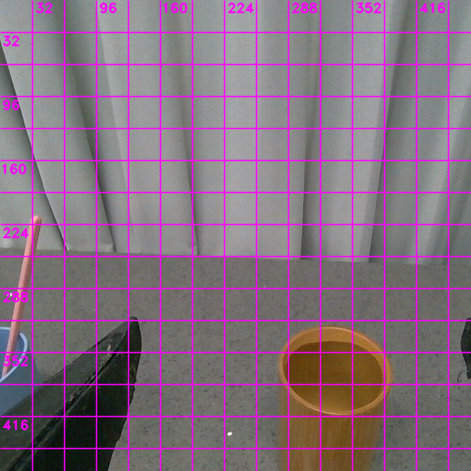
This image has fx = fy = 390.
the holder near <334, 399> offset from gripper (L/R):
Right by 55 mm
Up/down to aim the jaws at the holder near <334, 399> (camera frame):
Down
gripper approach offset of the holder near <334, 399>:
149 mm
